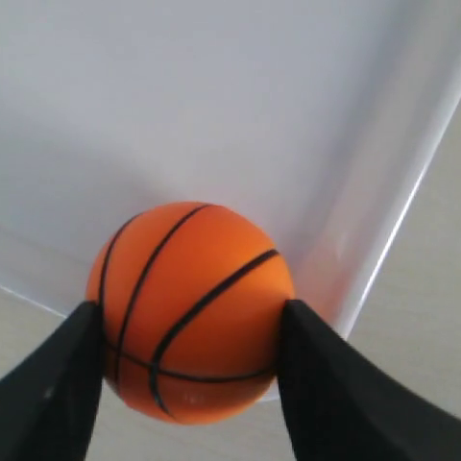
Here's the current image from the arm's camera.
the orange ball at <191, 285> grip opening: 4.9 cm
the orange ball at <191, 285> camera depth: 10.9 cm
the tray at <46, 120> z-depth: 16.8 cm
